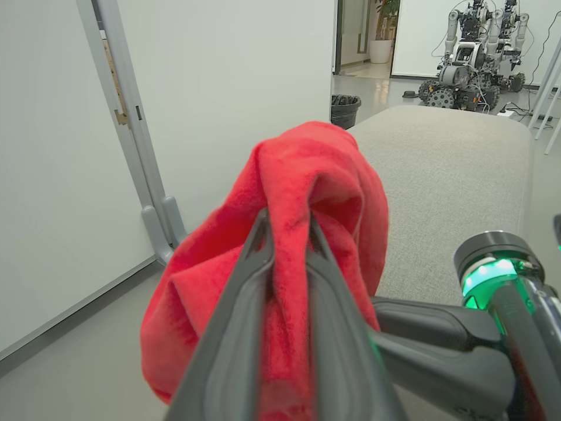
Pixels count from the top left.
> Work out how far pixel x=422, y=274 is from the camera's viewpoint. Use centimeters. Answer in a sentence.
Pixel x=422, y=274 lies at roughly 39.2 cm from the camera.
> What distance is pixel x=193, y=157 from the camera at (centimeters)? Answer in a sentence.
The camera sees pixel x=193, y=157 at a depth of 86.4 cm.
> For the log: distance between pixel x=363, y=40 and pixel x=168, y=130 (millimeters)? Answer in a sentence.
Going straight from pixel x=363, y=40 to pixel x=168, y=130 covers 4571 mm.
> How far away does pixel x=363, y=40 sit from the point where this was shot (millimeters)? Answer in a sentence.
The distance from the camera to pixel x=363, y=40 is 4318 mm.
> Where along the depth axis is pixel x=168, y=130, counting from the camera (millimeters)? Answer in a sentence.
The z-distance from the camera to pixel x=168, y=130 is 766 mm.
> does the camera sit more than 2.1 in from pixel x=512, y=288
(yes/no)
yes
